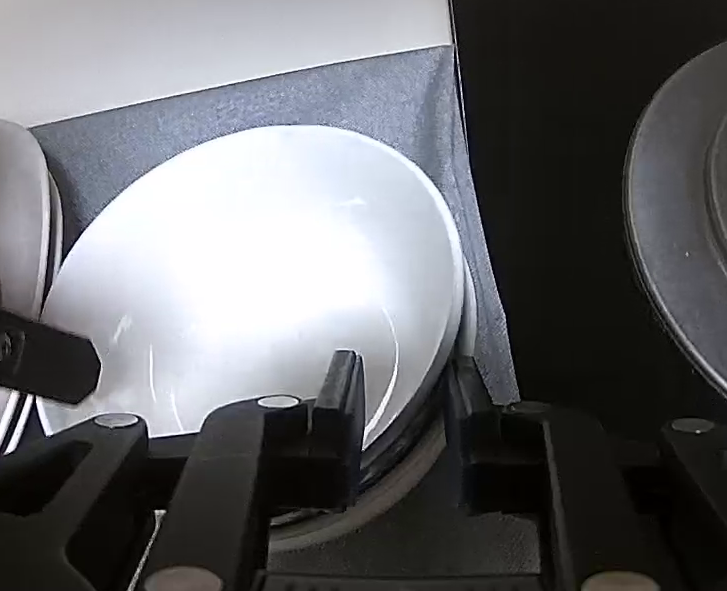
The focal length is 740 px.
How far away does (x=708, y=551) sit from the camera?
68mm

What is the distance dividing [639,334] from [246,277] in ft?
0.390

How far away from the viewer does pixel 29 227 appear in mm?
257

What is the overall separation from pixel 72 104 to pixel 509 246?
0.771 feet

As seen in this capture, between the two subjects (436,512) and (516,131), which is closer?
(436,512)

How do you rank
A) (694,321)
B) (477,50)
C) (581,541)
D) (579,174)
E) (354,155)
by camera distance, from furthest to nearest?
(477,50) → (579,174) → (694,321) → (354,155) → (581,541)

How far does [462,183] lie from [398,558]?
134 millimetres

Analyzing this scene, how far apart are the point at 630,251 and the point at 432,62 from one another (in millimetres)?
123

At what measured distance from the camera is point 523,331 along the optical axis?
0.747 ft

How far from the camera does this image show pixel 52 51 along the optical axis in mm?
382

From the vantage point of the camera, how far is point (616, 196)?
9.79 inches

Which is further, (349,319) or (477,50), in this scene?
(477,50)

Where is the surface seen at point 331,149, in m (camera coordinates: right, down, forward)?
(-0.008, -0.036, 0.185)

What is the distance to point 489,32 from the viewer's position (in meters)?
0.311

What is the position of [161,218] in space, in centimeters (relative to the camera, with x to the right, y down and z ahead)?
(-5.5, -2.0, 19.9)

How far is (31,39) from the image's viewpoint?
1.299 feet

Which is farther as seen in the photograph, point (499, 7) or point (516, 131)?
point (499, 7)

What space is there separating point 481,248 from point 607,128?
0.241 feet

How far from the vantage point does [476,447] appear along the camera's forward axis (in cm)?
10.1

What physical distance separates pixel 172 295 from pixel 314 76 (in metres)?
0.146

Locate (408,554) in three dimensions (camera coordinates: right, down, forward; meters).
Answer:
(0.011, 0.072, 0.198)

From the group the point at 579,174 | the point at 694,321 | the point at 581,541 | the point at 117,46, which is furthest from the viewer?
the point at 117,46

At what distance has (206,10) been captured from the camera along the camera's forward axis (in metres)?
0.369
